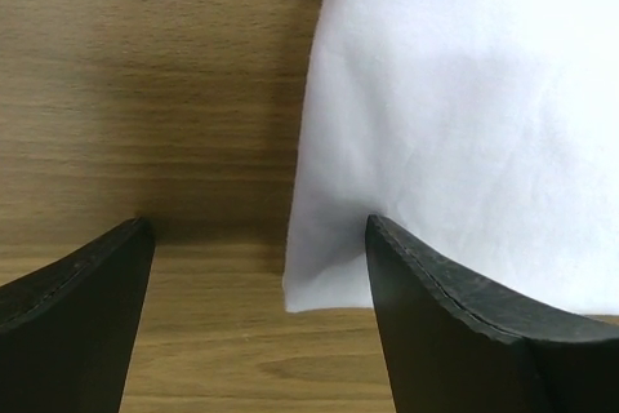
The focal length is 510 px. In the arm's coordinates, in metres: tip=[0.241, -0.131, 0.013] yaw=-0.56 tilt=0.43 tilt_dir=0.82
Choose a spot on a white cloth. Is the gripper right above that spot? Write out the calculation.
White cloth: pixel (497, 105)
Going straight down, the gripper lands at: (257, 219)
Gap right in the image ≈ 0.064 m
Gap up in the image ≈ 0.038 m
Image right, in the arm's axes = (cos(yaw), sin(yaw)) = (cos(-0.56), sin(-0.56)) = (0.847, -0.531)
Image up, in the arm's axes = (-sin(yaw), cos(yaw)) = (0.531, 0.847)
Move = gap right × image right + gap up × image up = 0.064 × (0.847, -0.531) + 0.038 × (0.531, 0.847) = (0.074, -0.002) m
Goal = tip + move = (0.241, -0.131) + (0.074, -0.002) = (0.315, -0.133) m
Length of the move = √(0.074² + (-0.002)²) = 0.074 m
Lined up (within 0.02 m)? 0.074 ≥ 0.02, so no
